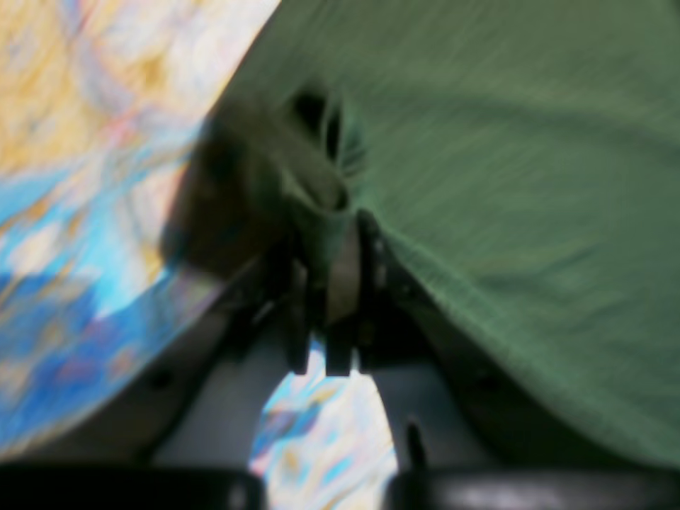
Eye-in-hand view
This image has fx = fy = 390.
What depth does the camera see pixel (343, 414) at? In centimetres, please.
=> 19.8 cm.
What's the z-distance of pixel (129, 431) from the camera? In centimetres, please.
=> 5.3 cm.
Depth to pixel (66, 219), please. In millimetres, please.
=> 153 mm.
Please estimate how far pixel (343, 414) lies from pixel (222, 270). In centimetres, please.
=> 9.8 cm.
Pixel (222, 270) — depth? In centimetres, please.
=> 16.5 cm.
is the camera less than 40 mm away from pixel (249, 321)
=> No.
